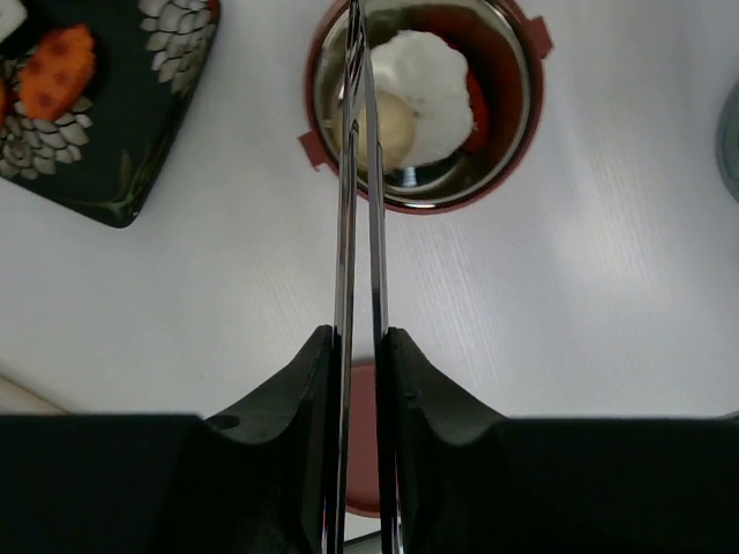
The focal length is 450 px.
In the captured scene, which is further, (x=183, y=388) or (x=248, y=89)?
(x=183, y=388)

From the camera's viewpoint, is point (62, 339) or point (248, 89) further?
point (62, 339)

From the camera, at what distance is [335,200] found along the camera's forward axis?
0.367 m

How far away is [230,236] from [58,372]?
0.638 ft

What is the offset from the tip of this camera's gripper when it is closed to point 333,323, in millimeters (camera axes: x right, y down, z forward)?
(-31, 17, 236)

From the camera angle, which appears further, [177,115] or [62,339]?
[62,339]

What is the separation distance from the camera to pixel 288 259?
0.374m

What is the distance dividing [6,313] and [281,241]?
0.240 meters

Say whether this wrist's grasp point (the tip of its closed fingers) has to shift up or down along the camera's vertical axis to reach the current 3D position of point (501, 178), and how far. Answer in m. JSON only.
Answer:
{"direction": "up", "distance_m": 0.083}

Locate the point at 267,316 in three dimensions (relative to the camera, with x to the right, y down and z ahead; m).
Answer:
(-0.088, 0.030, 0.383)

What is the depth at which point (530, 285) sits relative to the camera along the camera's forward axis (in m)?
0.384

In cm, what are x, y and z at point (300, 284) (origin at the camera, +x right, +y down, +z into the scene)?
(-5.9, 0.3, 37.8)

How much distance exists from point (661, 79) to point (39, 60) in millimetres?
471

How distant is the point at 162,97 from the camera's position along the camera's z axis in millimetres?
338

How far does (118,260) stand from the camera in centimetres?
37.0

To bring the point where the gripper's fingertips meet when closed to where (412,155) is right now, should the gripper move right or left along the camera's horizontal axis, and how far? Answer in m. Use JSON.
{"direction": "right", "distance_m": 0.033}

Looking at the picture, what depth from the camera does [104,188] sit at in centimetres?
34.8

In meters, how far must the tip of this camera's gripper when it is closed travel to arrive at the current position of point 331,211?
0.234

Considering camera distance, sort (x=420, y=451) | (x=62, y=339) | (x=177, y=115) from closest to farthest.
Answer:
(x=420, y=451), (x=177, y=115), (x=62, y=339)

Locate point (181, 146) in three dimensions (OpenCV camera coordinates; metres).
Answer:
(-0.150, -0.107, 0.355)

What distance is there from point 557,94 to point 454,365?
0.784ft

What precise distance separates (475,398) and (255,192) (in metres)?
0.312

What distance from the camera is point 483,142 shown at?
13.36 inches

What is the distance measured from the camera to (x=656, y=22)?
1.145 feet

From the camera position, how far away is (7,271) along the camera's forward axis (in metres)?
0.367

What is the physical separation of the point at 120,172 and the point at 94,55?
0.084 metres

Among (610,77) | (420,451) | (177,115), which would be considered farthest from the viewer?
(610,77)
